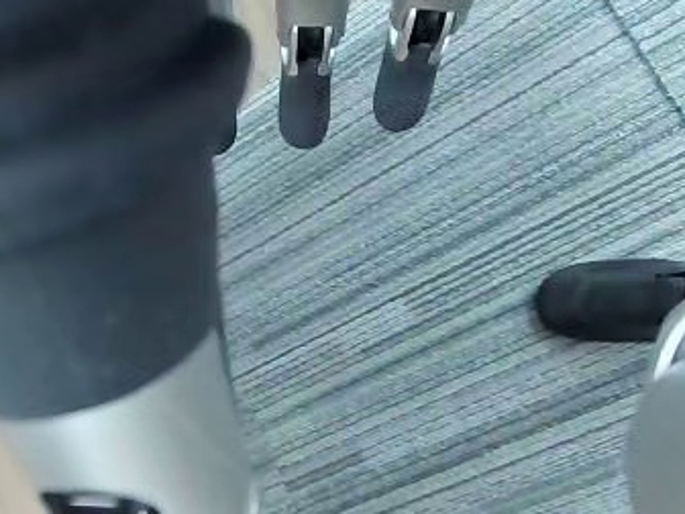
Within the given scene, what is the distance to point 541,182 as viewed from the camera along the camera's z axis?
0.609 m

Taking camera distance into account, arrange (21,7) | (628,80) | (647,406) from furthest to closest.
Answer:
(628,80) → (647,406) → (21,7)

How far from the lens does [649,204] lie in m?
0.587

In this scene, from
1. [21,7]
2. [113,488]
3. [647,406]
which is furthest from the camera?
[647,406]

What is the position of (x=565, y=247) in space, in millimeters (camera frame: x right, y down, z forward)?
(193, -7, 599)

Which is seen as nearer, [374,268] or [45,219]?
[45,219]

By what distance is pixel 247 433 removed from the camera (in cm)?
64.4

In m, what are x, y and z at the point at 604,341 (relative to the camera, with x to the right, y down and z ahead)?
(0.220, 0.074, 0.583)

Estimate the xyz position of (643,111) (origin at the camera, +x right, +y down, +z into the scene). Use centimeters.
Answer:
(25.2, -12.5, 59.6)

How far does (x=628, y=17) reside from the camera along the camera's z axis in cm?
60.7

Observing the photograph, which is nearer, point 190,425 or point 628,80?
point 190,425

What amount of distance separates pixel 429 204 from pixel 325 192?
0.105m

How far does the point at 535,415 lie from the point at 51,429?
0.578m

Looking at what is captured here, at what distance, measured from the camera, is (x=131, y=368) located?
2.27 inches

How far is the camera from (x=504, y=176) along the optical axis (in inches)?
24.28

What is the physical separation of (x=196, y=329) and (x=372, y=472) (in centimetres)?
58.9

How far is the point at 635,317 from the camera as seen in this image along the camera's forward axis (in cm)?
55.7

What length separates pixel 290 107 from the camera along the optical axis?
0.203 m

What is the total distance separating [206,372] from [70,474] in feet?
0.059

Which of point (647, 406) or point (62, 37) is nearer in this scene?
point (62, 37)

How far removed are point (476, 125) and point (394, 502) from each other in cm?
36.8

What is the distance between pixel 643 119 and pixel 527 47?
119mm

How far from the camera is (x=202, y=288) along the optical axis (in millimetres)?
64
